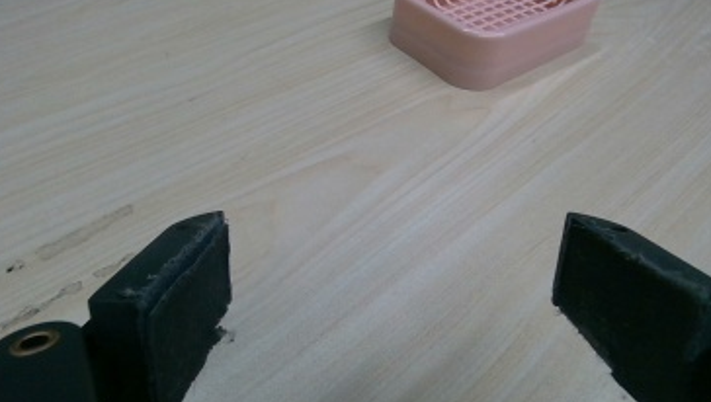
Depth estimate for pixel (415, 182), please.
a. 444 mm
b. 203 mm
b
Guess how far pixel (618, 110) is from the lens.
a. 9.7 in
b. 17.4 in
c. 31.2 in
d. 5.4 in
a
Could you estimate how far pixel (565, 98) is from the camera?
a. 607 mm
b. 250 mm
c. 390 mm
b
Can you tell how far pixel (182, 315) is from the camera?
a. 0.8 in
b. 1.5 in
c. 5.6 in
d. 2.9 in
d
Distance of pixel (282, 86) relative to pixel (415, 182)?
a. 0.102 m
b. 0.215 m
a
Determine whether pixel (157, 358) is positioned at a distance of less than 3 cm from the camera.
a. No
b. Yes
a
